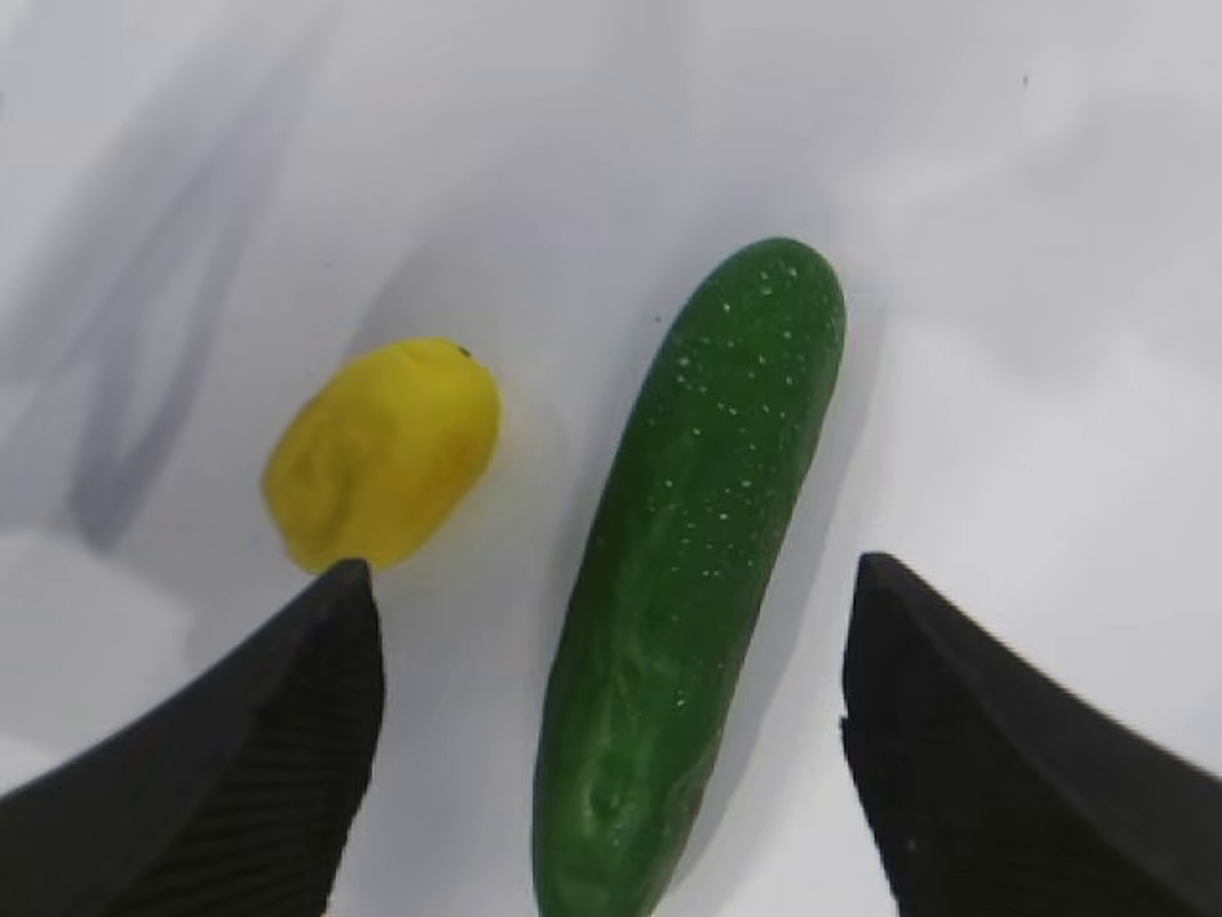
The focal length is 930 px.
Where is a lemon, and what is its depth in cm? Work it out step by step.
Pixel: (392, 444)
Edge pixels: (290, 554), (471, 360)
Span in pixels = √((471 − 290)² + (554 − 360)²) = 265 px
Physical span ≈ 6.4 cm
Depth = focal length × physical span ÷ span in pixels = 930 × 6.4 ÷ 265 = 22.5 cm
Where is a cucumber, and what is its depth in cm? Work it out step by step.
Pixel: (718, 440)
Edge pixels: (585, 552), (758, 607)
Span in pixels = √((758 − 585)² + (607 − 552)²) = 182 px
Physical span ≈ 4.0 cm
Depth = focal length × physical span ÷ span in pixels = 930 × 4.0 ÷ 182 = 20.4 cm
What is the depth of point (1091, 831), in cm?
6.4
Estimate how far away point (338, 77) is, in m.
0.292
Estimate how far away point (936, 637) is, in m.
0.094
